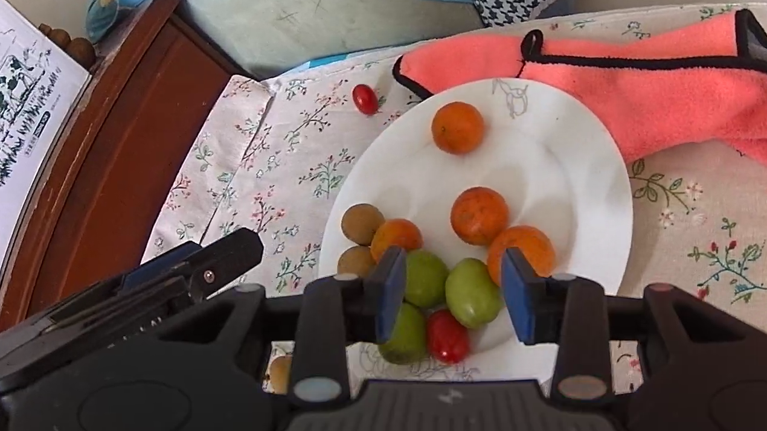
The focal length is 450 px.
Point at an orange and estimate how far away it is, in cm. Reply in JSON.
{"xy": [480, 213], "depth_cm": 23.0}
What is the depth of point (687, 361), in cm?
5.9
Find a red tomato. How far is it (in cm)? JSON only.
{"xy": [447, 335], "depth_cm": 21.0}
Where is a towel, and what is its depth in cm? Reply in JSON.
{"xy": [712, 79], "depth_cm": 18.5}
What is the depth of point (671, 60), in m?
0.199
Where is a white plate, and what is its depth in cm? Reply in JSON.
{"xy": [551, 158], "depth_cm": 24.8}
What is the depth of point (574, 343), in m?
0.070
